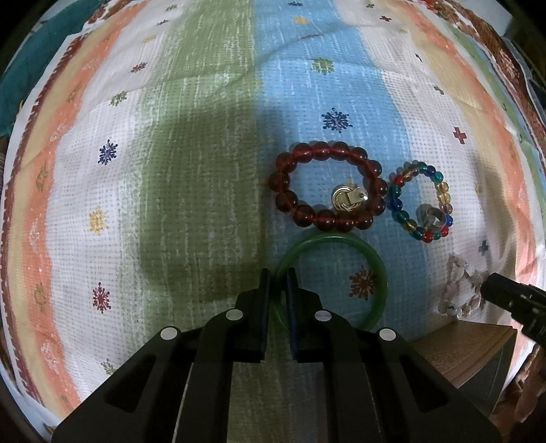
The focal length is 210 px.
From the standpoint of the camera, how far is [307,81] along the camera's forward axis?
0.457 feet

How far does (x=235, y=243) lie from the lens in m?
0.119

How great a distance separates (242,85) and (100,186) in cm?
13.8

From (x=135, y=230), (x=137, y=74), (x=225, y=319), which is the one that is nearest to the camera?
(x=225, y=319)

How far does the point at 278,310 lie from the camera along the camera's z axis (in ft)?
0.372

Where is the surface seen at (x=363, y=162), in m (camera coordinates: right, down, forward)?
(0.060, -0.043, 0.130)

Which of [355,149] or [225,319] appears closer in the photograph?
[225,319]

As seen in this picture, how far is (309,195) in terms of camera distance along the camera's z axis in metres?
0.127

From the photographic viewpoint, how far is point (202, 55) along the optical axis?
0.466ft

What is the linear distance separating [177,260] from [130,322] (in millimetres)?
60

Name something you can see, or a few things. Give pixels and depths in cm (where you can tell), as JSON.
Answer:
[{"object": "striped cloth", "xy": [171, 170], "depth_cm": 12.4}, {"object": "teal fabric", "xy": [31, 75]}, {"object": "silver ring", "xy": [432, 218]}, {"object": "multicoloured bead bracelet", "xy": [396, 204]}, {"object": "gold ring", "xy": [345, 199]}, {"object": "dark red bead bracelet", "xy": [297, 153]}]

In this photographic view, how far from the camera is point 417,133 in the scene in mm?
135

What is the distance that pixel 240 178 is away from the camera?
126 millimetres

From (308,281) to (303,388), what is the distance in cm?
7.5

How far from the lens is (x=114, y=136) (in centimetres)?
12.6

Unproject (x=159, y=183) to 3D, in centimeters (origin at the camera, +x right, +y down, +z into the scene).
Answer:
(-7.8, -2.8, 12.2)

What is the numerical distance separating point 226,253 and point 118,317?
0.309 ft

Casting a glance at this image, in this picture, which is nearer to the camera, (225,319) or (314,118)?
(225,319)
